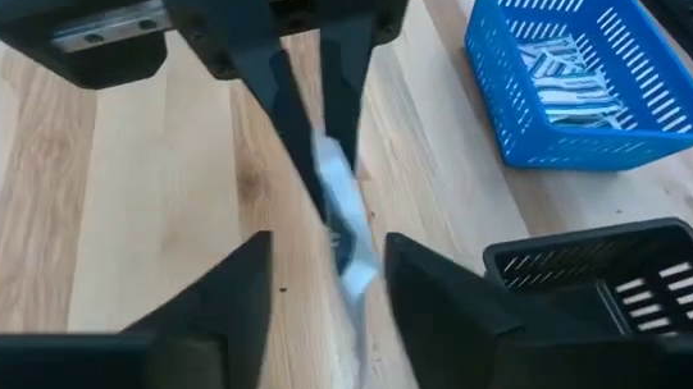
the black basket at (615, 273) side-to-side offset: 6.6 inches right.
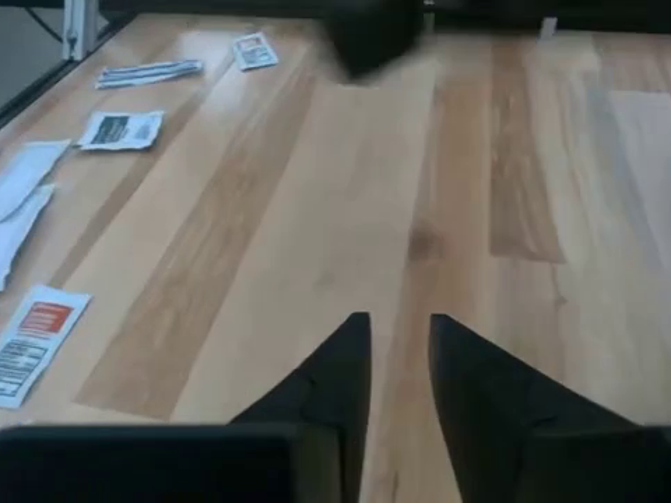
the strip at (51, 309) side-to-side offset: 6.6 inches left.
